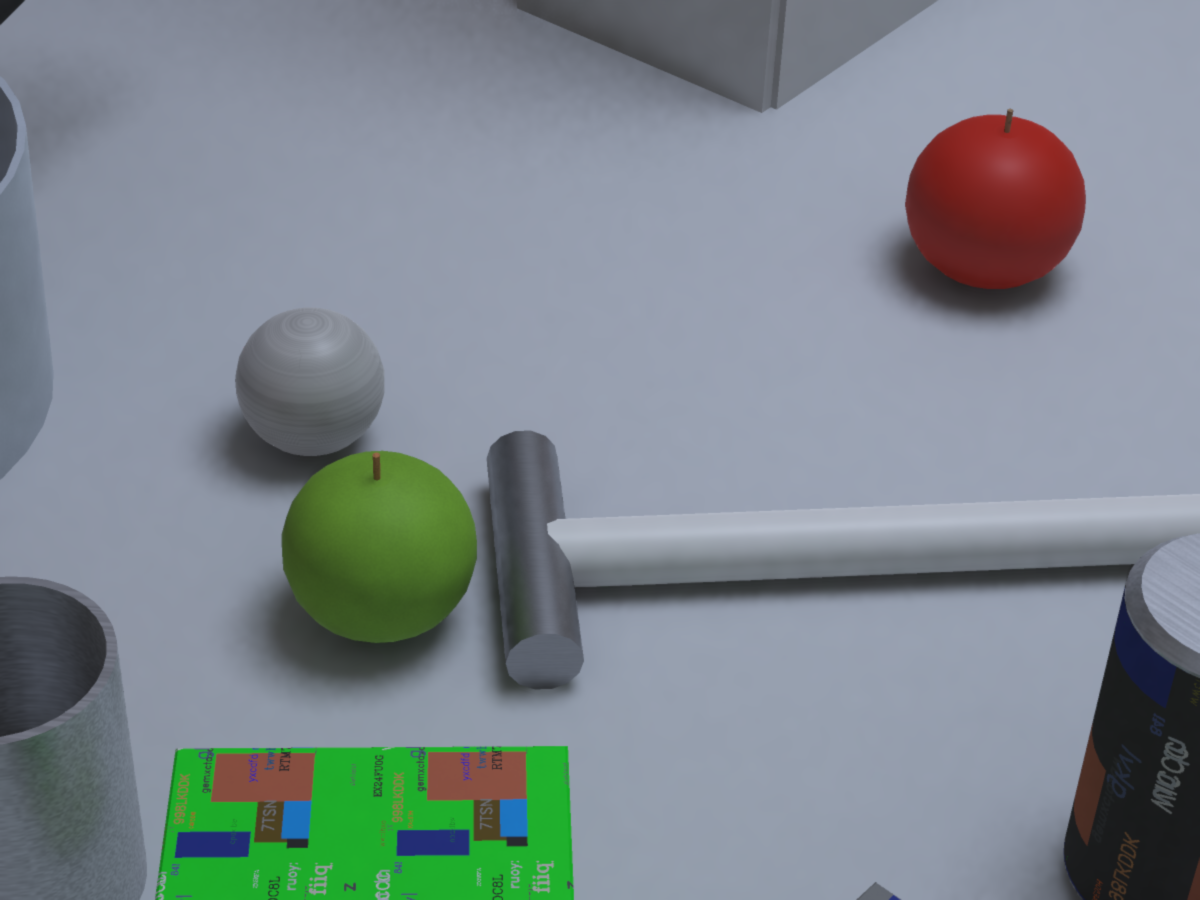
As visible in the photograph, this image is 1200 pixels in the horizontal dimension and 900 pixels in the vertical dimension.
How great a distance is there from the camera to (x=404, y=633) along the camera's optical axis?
31.58 inches

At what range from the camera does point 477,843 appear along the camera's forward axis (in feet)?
1.79

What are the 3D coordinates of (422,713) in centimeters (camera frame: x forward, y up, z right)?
(79.8, -9.0, -6.1)

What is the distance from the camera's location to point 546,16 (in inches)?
46.09

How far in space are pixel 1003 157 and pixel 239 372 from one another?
1.067ft

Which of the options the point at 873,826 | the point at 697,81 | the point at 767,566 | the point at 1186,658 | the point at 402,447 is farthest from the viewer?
the point at 697,81

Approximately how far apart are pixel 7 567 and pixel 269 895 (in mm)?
352

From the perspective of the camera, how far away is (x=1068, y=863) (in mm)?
745

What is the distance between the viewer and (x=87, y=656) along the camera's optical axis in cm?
70.9

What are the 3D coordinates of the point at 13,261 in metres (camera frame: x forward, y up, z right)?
(0.852, 0.069, -0.214)

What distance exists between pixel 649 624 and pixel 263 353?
17.7 cm

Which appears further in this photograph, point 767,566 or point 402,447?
point 402,447

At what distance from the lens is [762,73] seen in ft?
3.60

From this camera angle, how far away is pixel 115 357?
0.95 metres

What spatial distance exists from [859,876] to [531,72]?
51.3cm

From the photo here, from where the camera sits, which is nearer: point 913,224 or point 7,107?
point 7,107

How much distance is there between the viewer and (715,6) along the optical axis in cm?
109.6
